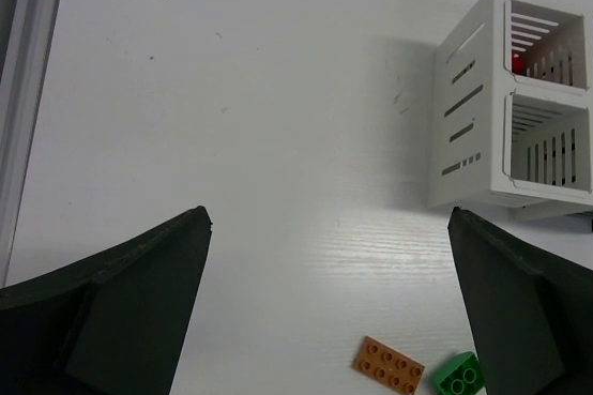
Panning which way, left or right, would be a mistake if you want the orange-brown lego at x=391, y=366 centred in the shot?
left
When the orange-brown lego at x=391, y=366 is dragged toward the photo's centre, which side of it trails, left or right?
right
